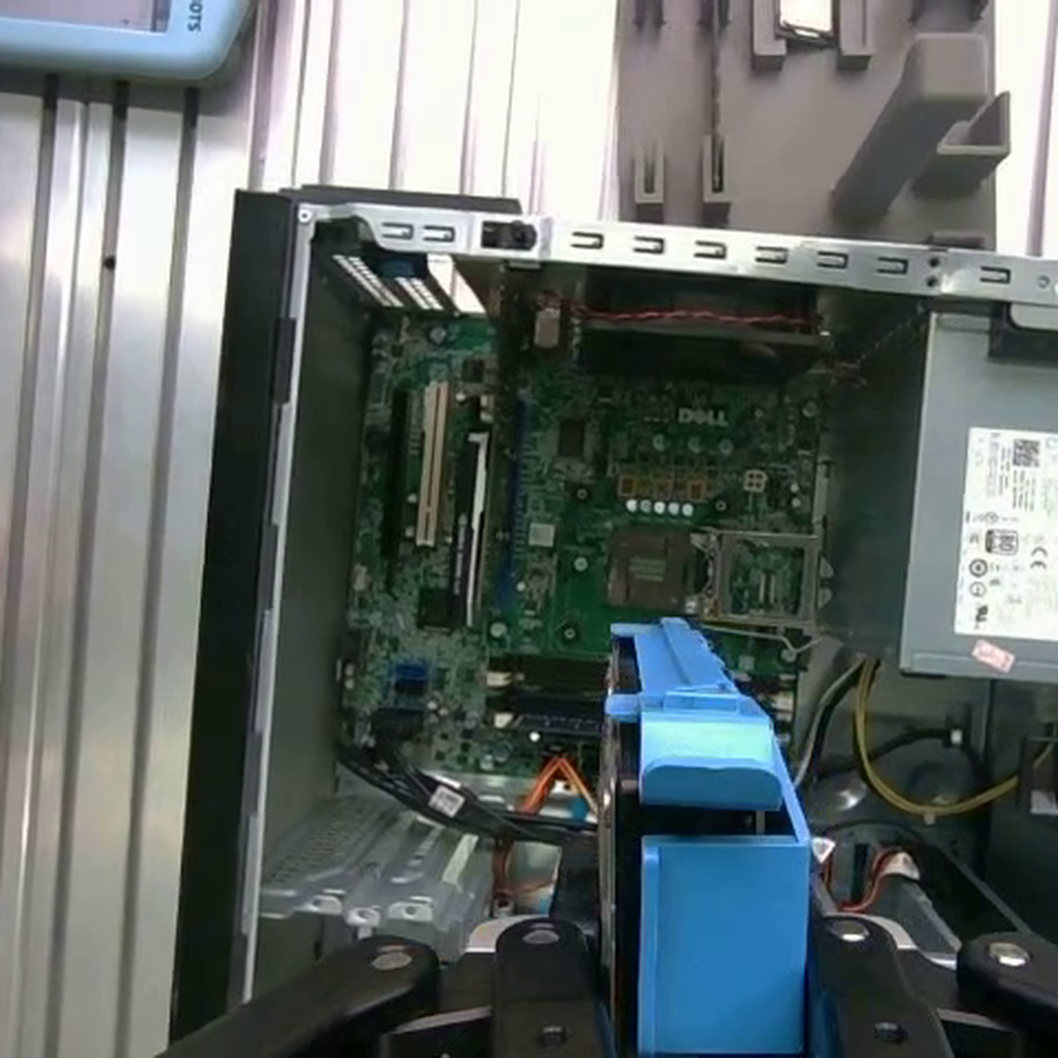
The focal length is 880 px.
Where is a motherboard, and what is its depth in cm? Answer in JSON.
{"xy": [552, 501], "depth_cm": 47.0}
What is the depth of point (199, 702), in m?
0.31
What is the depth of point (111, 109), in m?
0.49
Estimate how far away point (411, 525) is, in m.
0.47
